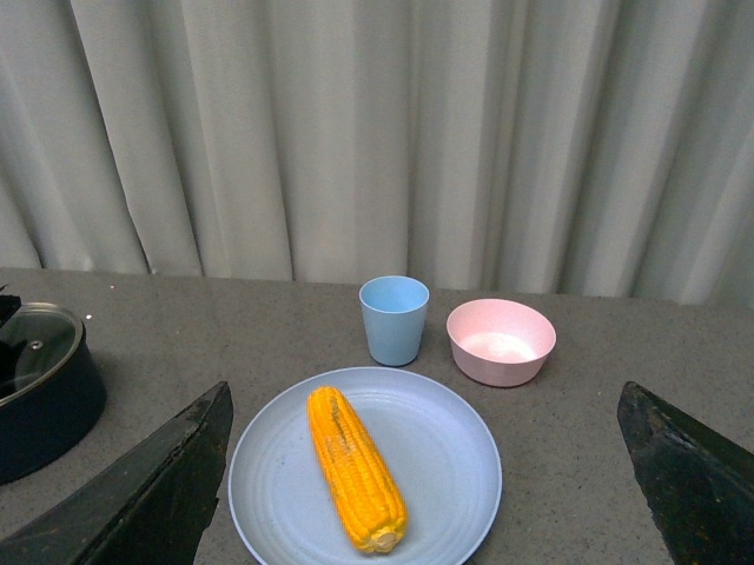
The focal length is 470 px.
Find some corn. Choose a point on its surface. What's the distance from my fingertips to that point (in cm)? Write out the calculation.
Where the fingertips would meet: pixel (414, 393), depth ≈ 10.0 cm
Corn: pixel (355, 470), depth ≈ 35.6 cm
Ahead = object depth − fingertip depth = 35.6 − 10.0 = 25.6 cm
Right of the fingertips ≈ -2.5 cm
Down from the fingertips ≈ 11.6 cm
Straight-line distance = √(ahead² + right² + down²) = √(25.6² + (-2.5)² + 11.6²) = 28.2 cm
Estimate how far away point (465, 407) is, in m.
0.443
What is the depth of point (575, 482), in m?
0.405
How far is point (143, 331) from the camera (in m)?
0.602
